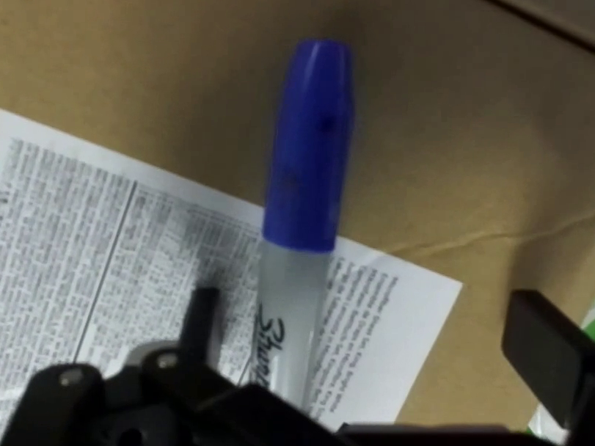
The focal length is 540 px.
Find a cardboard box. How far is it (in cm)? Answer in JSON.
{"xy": [530, 95], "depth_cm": 14.9}
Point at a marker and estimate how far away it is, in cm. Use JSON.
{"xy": [315, 117], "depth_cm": 12.9}
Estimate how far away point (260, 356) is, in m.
0.148
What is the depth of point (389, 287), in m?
0.161
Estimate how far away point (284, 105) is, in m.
0.134
